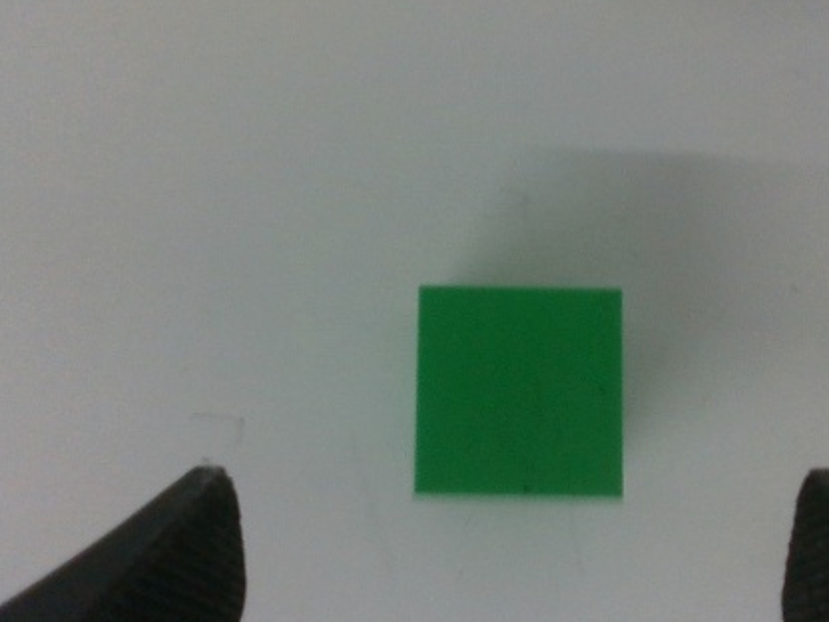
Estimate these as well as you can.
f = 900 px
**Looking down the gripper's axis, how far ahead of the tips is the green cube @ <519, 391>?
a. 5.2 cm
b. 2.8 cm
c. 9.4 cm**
c.

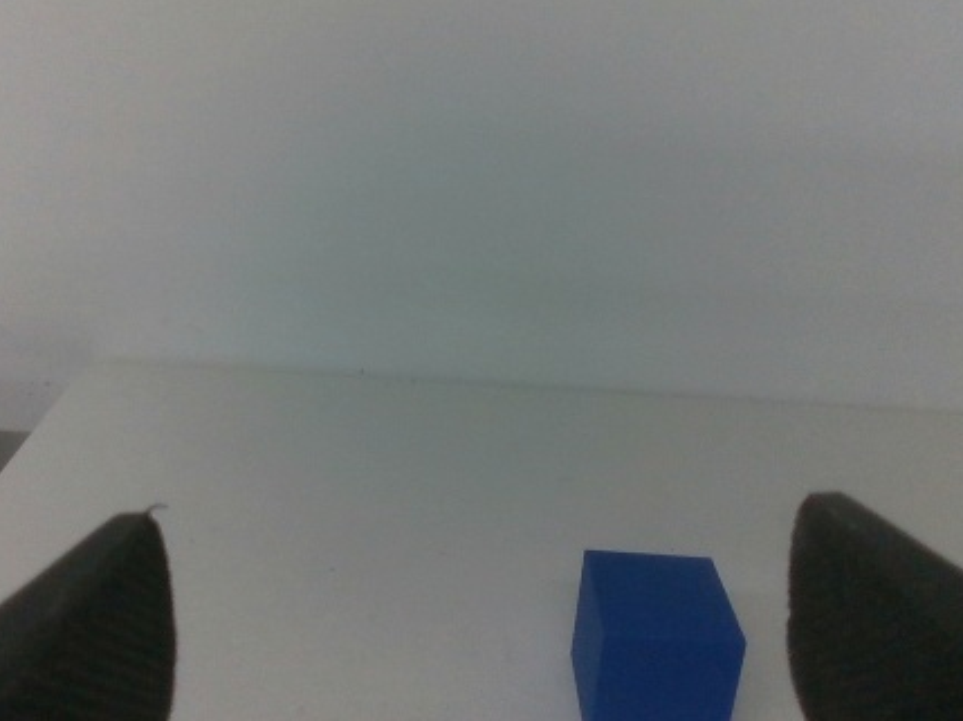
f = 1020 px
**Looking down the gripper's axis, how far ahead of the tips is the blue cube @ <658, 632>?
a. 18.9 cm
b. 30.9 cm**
a.

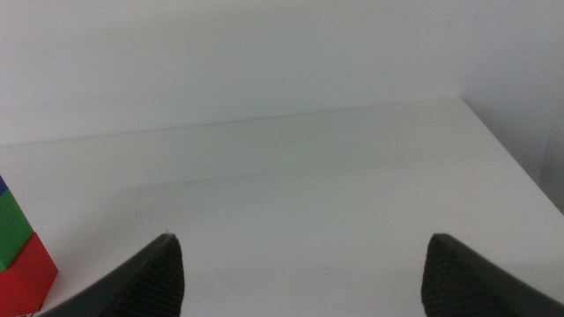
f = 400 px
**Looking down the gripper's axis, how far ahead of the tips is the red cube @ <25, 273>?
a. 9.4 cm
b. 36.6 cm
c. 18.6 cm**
c.

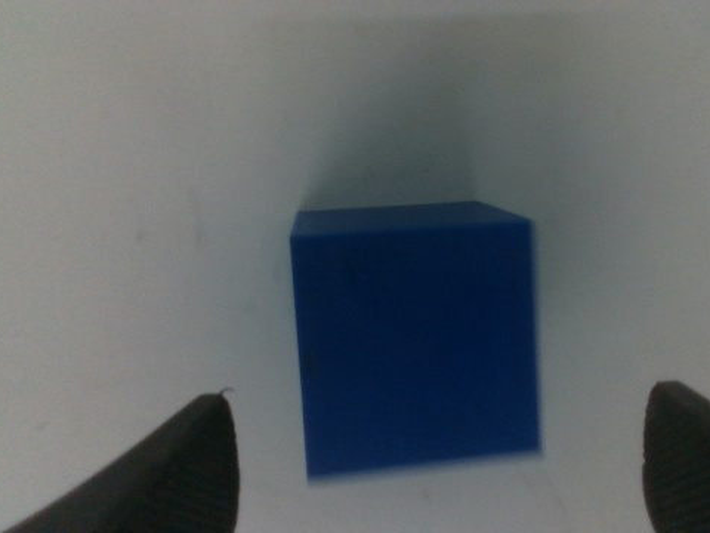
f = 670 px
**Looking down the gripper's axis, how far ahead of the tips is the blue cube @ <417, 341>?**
2.2 cm

